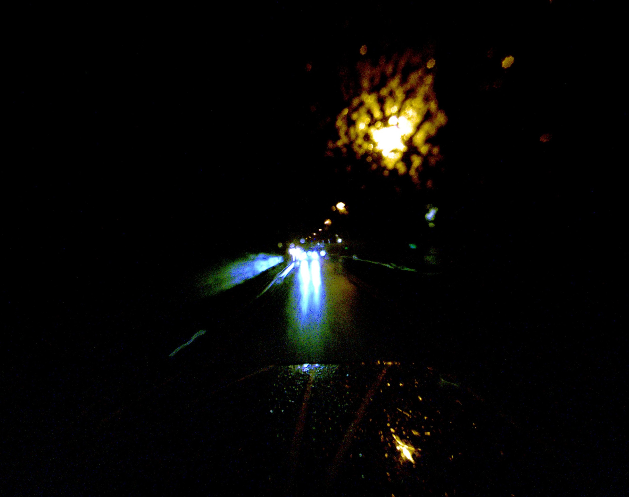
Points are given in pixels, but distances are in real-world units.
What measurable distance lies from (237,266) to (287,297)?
295 centimetres

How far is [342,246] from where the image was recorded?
1759 inches

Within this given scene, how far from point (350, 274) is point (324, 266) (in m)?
6.77

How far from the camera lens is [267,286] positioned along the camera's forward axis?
9378 mm

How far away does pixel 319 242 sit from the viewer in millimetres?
77092

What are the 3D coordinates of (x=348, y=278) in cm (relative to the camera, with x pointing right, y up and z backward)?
(169, -146, -1149)

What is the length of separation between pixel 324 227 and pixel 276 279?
1054 inches

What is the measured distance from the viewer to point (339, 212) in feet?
70.8

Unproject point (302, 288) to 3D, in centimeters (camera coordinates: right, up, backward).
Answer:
(-54, -157, -937)

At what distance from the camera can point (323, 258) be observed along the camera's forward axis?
32495 mm

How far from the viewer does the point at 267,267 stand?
15.0 metres

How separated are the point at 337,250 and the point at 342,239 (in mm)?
6016

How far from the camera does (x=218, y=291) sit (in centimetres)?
707

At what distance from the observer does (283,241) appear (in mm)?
26450

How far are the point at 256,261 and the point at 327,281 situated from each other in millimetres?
4294

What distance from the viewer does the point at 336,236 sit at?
4881 centimetres

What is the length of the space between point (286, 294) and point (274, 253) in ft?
36.1

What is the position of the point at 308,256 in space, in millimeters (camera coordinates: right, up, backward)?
(-993, -739, -29056)
